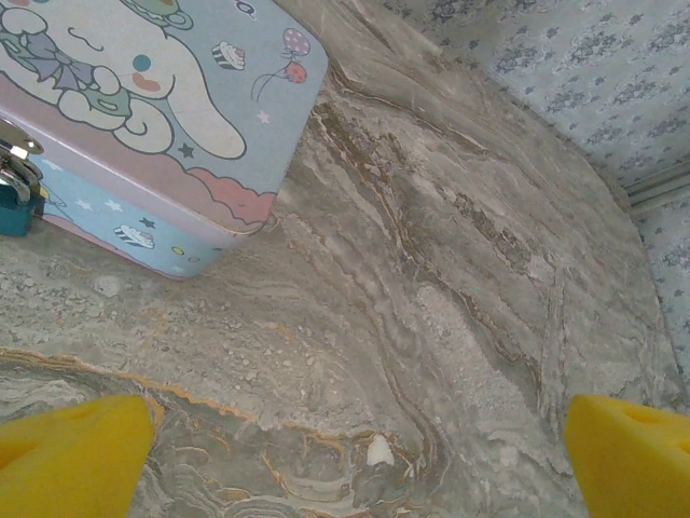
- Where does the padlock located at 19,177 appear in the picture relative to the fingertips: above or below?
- The padlock located at 19,177 appears above the fingertips in the picture.
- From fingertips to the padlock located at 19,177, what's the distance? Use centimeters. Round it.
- Close to 15 centimeters.
